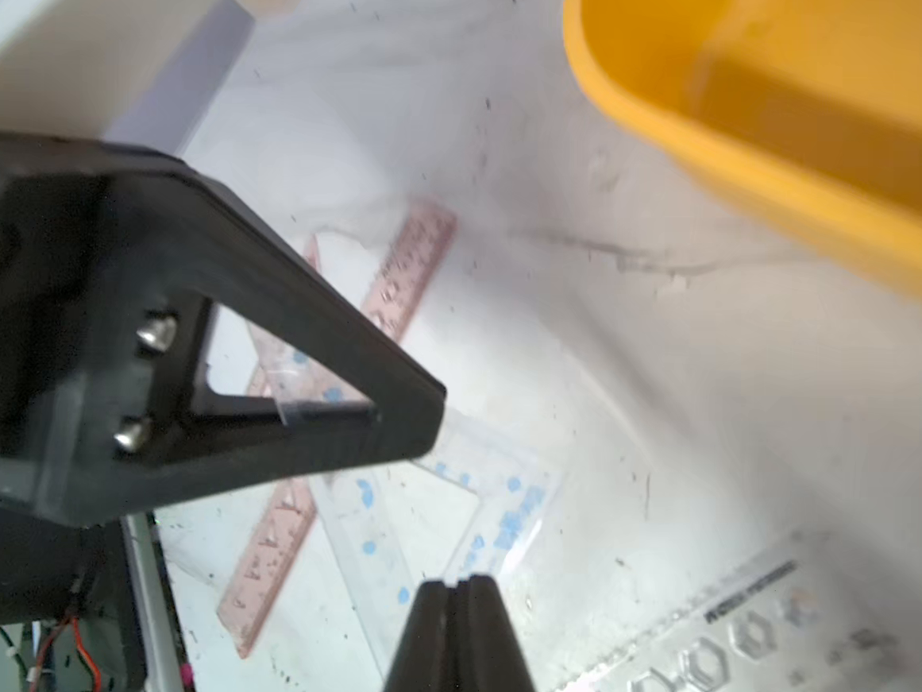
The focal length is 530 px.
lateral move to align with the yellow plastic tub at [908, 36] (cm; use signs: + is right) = 12.8
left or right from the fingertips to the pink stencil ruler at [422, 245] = left
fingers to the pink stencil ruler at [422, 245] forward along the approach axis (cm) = 16.8
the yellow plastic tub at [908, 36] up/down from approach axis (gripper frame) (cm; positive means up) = 8.3
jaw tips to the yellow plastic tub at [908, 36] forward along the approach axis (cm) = 10.5
